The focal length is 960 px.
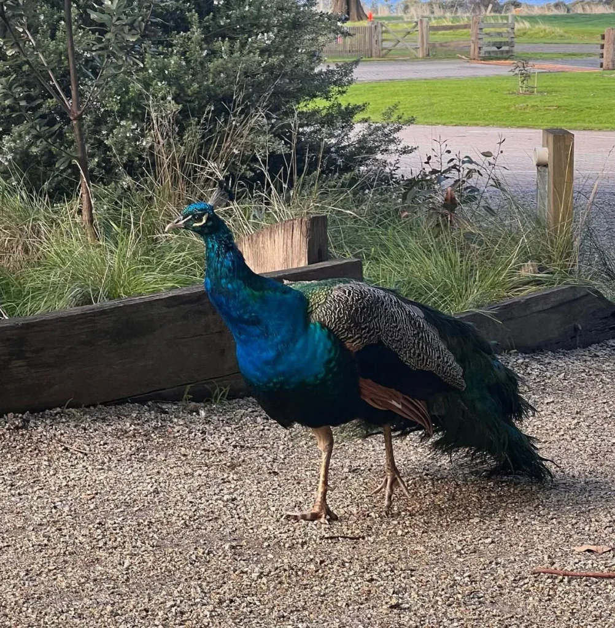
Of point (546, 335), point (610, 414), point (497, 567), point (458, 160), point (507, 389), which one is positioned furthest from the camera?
point (458, 160)

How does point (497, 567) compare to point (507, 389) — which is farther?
point (507, 389)

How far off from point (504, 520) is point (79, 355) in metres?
2.28

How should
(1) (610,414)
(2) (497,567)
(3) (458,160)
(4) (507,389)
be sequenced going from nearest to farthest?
1. (2) (497,567)
2. (4) (507,389)
3. (1) (610,414)
4. (3) (458,160)

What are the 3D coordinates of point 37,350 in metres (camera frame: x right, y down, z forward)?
(-1.35, 0.18, 4.80)

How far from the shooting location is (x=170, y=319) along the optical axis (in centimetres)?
513

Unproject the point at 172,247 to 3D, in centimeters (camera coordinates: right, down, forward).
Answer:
(-89, -44, 635)

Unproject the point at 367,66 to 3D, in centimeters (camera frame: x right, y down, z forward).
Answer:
(214, -884, 3434)

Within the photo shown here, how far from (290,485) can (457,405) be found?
87 centimetres

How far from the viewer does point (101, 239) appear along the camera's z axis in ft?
20.8

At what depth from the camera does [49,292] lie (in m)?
5.65

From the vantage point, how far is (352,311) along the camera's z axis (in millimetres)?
3691

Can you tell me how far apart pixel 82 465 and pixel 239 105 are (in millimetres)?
4054

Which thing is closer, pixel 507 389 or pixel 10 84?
pixel 507 389

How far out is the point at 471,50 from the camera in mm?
37531

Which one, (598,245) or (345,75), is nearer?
(598,245)

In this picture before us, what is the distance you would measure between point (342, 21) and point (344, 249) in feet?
10.2

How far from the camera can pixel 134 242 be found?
20.6ft

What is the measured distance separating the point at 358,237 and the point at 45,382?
2837 millimetres

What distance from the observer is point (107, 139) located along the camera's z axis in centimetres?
728

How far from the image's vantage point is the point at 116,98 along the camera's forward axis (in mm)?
7297

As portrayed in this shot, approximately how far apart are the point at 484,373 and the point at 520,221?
314 centimetres

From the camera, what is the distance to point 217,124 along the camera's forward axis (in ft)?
24.8
